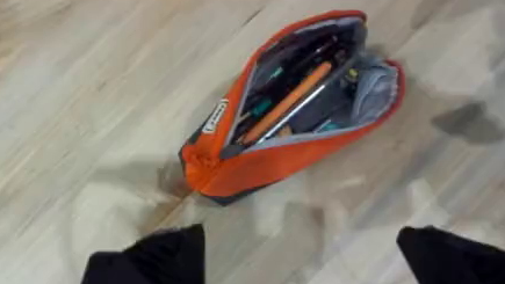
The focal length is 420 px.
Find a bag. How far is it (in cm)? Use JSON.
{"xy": [315, 94], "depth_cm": 41.3}
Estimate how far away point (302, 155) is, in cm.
37.8
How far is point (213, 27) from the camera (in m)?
0.449
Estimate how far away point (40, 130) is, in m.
0.436
